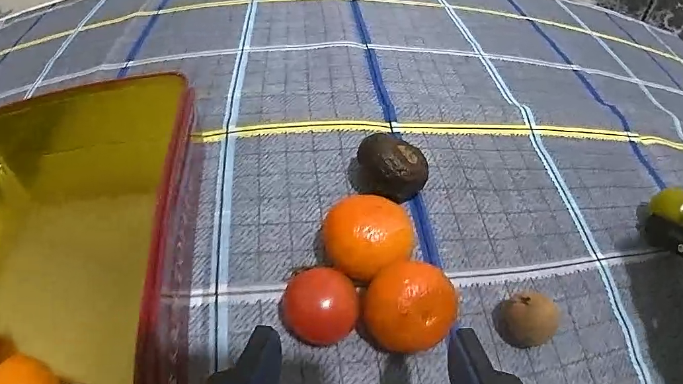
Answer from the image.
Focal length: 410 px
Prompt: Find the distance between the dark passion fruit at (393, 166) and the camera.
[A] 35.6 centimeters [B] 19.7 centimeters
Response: [B] 19.7 centimeters

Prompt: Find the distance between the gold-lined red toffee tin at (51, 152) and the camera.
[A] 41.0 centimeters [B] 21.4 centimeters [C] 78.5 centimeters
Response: [B] 21.4 centimeters

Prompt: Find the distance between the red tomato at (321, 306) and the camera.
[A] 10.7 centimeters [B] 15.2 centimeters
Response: [B] 15.2 centimeters

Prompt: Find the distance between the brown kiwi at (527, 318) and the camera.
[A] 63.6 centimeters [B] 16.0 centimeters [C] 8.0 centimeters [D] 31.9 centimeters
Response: [B] 16.0 centimeters

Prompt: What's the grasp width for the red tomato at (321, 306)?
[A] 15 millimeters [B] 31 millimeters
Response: [B] 31 millimeters

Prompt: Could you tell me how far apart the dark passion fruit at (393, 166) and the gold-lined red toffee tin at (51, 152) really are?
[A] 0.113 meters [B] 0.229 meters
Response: [B] 0.229 meters

